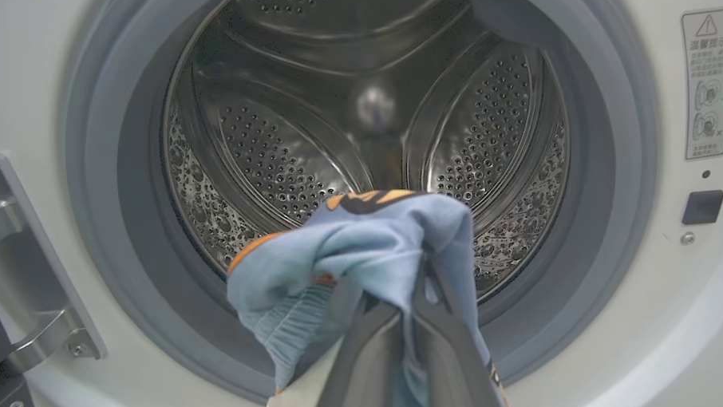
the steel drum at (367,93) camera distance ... 0.550 meters
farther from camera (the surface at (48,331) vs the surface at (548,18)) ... The surface at (48,331)
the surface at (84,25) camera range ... 0.190 meters
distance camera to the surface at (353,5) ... 0.503 meters
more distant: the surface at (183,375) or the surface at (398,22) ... The surface at (398,22)
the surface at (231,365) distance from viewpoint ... 0.282 meters
